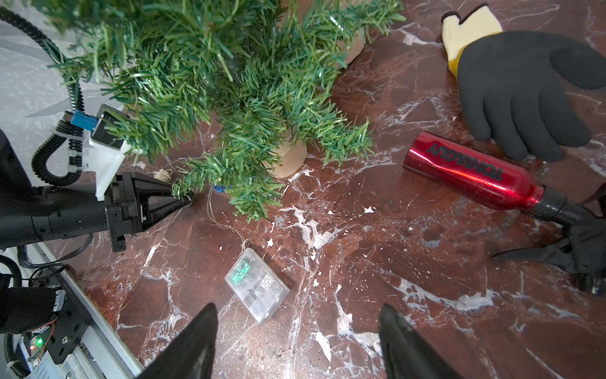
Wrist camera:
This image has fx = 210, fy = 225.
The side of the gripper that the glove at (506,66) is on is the right.
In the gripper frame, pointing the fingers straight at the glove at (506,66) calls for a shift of 25.5 centimetres right and 9.9 centimetres up.
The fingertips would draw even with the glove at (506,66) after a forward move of 23.5 centimetres.
